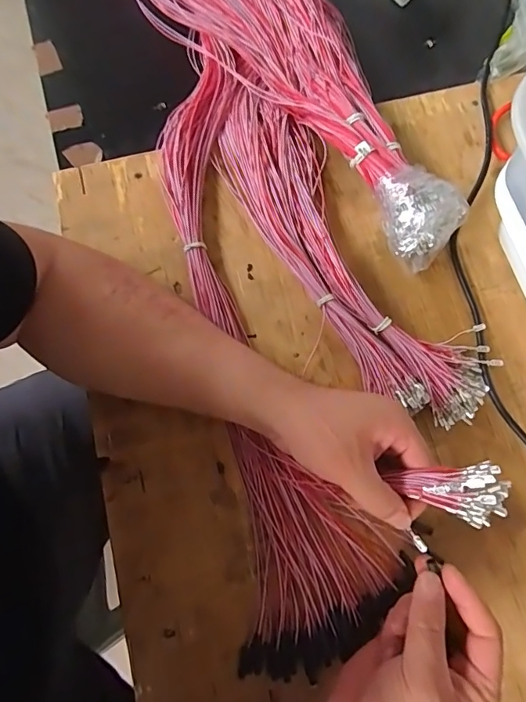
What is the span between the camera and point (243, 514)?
404 mm

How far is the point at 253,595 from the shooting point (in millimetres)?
388

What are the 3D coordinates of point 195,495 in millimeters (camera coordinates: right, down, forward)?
(-56, 122, 411)

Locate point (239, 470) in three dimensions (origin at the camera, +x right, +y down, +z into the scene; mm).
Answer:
(-19, 101, 411)

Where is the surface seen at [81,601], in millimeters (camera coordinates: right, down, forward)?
(-204, 281, 561)

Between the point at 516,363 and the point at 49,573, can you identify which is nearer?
the point at 516,363

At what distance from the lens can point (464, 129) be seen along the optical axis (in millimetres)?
462

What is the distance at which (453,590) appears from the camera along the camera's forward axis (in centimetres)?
31.3

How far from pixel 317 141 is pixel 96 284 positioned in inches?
10.43

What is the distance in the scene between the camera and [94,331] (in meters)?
0.381

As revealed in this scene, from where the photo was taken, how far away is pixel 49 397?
52.0 cm

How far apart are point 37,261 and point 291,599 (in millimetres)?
331

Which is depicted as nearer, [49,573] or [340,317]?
[340,317]

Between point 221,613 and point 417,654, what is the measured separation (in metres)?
0.160

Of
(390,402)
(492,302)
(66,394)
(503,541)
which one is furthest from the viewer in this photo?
(66,394)

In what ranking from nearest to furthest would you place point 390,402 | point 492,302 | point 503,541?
point 390,402 < point 503,541 < point 492,302

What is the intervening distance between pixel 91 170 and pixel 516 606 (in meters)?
0.549

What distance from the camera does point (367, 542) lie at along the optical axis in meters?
0.389

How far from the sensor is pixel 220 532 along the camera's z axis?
1.323 feet

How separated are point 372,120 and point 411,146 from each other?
2.49 inches

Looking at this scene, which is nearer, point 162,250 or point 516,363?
point 516,363

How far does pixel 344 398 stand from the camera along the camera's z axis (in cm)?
34.4

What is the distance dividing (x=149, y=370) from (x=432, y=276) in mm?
275
